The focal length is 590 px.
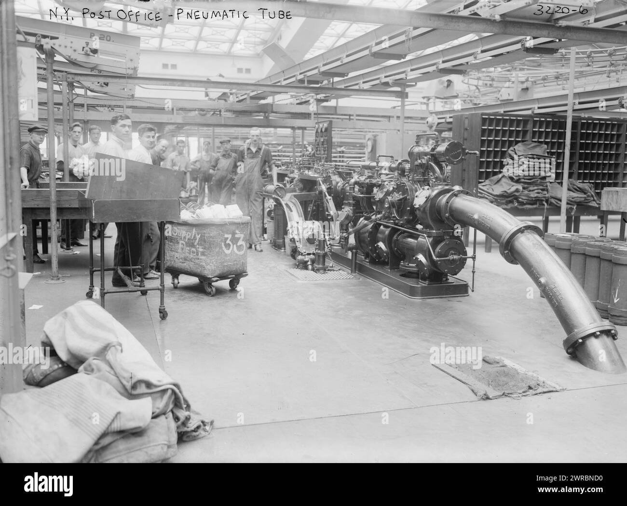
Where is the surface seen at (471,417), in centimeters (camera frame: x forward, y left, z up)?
(342, -91, -95)

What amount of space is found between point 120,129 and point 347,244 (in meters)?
3.42

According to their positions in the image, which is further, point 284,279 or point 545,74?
point 545,74

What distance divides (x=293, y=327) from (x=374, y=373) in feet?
4.15

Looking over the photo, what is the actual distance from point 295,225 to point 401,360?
4203 mm

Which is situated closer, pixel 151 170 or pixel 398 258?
pixel 151 170

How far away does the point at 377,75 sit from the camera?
9.91 metres

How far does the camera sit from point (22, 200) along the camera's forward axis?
6.79 m

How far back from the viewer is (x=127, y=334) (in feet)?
11.0

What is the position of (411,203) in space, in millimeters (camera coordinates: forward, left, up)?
(6656, -1100, 551)

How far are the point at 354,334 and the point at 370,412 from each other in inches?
63.5

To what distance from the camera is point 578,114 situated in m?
13.2

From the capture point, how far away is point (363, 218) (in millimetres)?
7816

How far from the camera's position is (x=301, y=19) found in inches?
642

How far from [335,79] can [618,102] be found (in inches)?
215

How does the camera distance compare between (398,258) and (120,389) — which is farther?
(398,258)

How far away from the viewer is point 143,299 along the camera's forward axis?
611cm

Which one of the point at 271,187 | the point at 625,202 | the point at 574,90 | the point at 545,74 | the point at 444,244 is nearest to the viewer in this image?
the point at 444,244

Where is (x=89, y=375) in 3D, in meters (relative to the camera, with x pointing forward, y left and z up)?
(2.93, 1.11, -0.60)

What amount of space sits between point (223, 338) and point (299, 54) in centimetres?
1469

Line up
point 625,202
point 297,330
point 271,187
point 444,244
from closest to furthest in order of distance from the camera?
point 297,330, point 444,244, point 625,202, point 271,187

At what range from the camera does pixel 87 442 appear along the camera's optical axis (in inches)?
102

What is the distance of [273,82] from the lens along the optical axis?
12.3 meters
